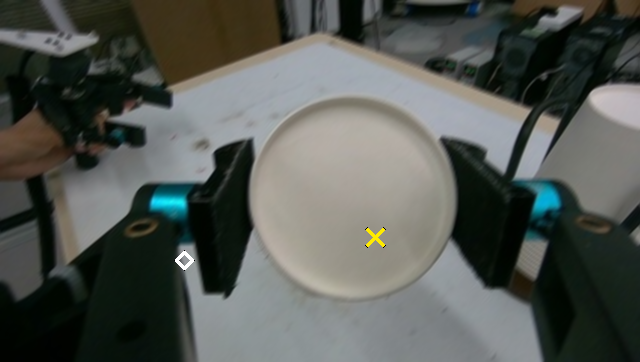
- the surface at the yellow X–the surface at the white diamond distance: 27 cm
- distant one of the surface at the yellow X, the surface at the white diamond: the surface at the white diamond
